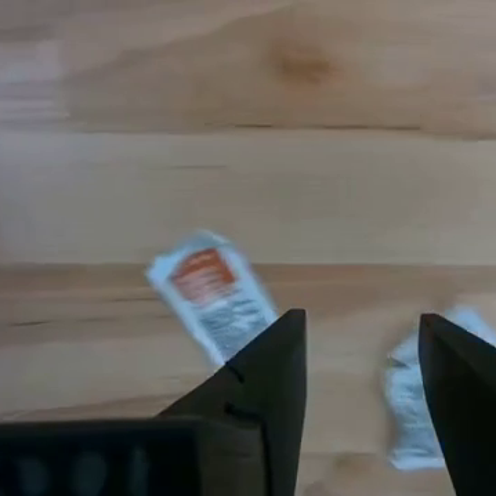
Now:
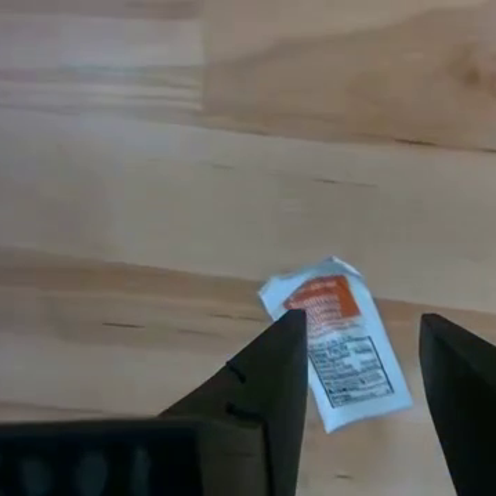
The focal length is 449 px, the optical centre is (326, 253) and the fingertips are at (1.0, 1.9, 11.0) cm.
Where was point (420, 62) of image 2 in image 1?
[242, 60]
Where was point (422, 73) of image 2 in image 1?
[245, 69]
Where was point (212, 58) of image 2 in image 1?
[68, 72]
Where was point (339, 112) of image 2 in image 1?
[186, 108]
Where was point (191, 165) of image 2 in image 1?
[64, 166]
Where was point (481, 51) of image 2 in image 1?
[290, 46]
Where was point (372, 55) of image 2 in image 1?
[202, 57]
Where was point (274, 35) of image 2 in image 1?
[120, 47]
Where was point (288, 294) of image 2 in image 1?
[170, 271]
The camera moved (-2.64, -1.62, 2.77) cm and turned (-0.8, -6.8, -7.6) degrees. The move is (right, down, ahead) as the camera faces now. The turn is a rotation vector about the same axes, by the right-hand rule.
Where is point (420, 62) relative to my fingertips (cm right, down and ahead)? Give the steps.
Match in image 1: (242, 60)
Lens distortion: small
Without the rotation = (242, 60) rotated by (0.8, 6.8, 7.6) degrees = (322, 49)
Disparity in x = 322 - 420 = -98 px
Pixels from centre = 322 - 326 = -4 px
Depth = (focal length * move right - pixels from centre * move ahead) / disparity = (449 * (-2.64) - (-4) * 2.77) / (-98) = (-1185.36 - (-11.08)) / (-98) = -1174.28 / (-98) = 12.0 cm
Right of the camera = (x - centre x) * depth / focal length = (420 - 326) * 12.0 / 449 = 2.5 cm
Down from the camera = (y - centre y) * depth / focal length = (62 - 253) * 12.0 / 449 = -5.1 cm
From the fingertips = (right, down, depth) - fingertips = (2.5, -5.1, 12.0) - (1.0, 1.9, 11.0) = (1.5, -7.0, 1.0) cm
Would closing now pinch that exact spot? no
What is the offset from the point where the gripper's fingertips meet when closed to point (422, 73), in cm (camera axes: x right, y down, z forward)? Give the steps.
Match in image 1: (245, 69)
Lens distortion: small
Without the rotation = (245, 69) rotated by (0.8, 6.8, 7.6) degrees = (324, 58)
Disparity in x = 324 - 422 = -98 px
Pixels from centre = 324 - 326 = -2 px
Depth = (focal length * move right - pixels from centre * move ahead) / disparity = (449 * (-2.64) - (-2) * 2.77) / (-98) = (-1185.36 - (-5.54)) / (-98) = -1179.82 / (-98) = 12.0 cm
Right of the camera = (x - centre x) * depth / focal length = (422 - 326) * 12.0 / 449 = 2.6 cm
Down from the camera = (y - centre y) * depth / focal length = (73 - 253) * 12.0 / 449 = -4.8 cm
From the fingertips = (right, down, depth) - fingertips = (2.6, -4.8, 12.0) - (1.0, 1.9, 11.0) = (1.6, -6.7, 1.0) cm
Would closing now pinch that exact spot? no
